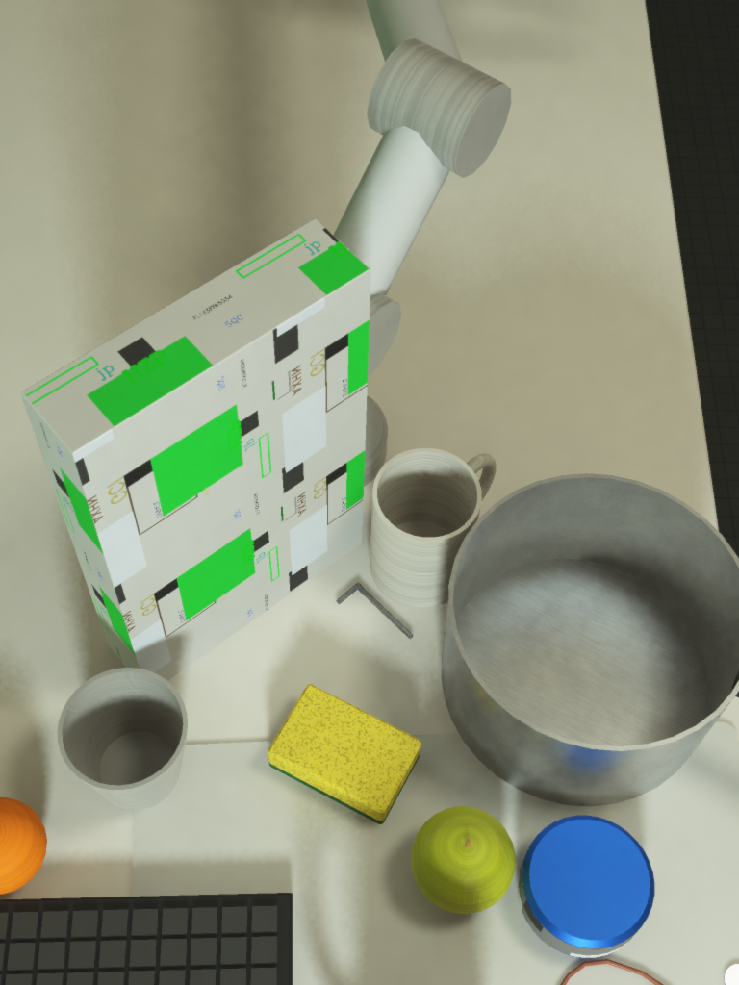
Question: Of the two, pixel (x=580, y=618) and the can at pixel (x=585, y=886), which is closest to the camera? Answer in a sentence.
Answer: Of the can at pixel (x=585, y=886) and pixel (x=580, y=618), the one nearer the lens is the can at pixel (x=585, y=886).

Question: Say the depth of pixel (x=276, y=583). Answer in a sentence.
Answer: Measured from the camera, pixel (x=276, y=583) is 95.4 centimeters away.

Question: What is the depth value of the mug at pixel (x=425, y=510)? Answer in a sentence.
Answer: The range from the camera to the mug at pixel (x=425, y=510) is 100.1 centimeters.

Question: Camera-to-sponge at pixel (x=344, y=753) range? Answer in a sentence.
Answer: Relative to the camera, the sponge at pixel (x=344, y=753) sits at a depth of 89.0 centimeters.

